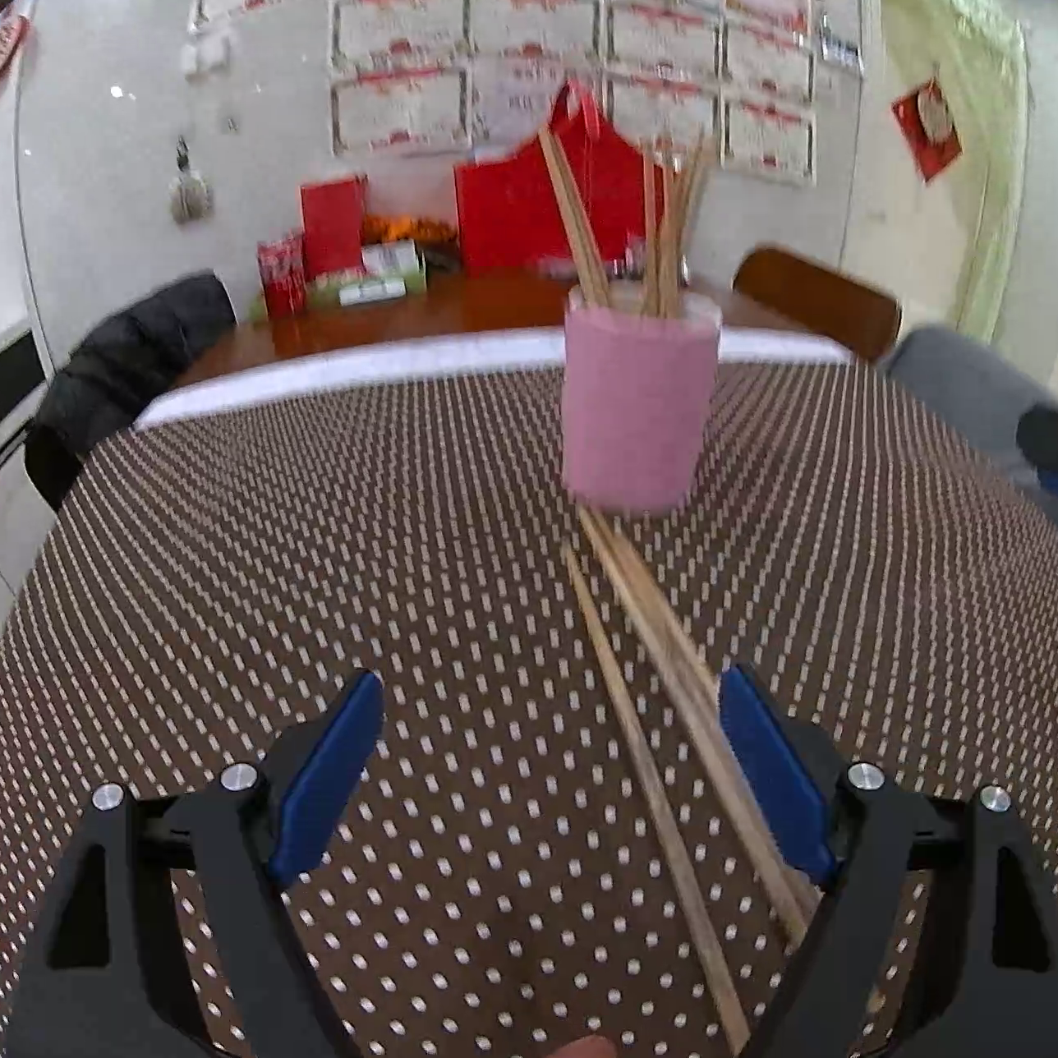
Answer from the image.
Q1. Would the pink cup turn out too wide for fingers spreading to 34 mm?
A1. Yes.

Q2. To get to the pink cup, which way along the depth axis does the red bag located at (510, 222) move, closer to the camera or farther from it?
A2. Closer.

